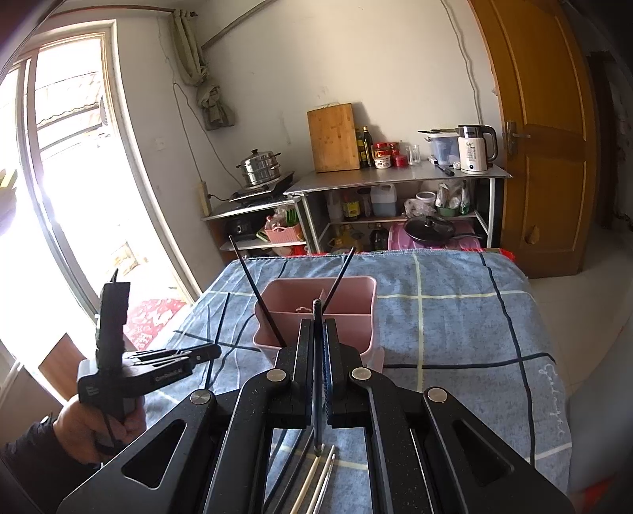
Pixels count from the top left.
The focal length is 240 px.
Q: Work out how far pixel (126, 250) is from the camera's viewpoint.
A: 3.215 m
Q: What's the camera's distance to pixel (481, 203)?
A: 1.191 m
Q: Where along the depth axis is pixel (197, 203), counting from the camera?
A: 1.465 m
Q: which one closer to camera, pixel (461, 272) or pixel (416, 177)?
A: pixel (461, 272)
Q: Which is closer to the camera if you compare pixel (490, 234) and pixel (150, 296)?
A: pixel (490, 234)
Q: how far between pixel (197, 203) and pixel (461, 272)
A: 1.559 m
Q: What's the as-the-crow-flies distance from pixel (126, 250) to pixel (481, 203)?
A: 4.665 m
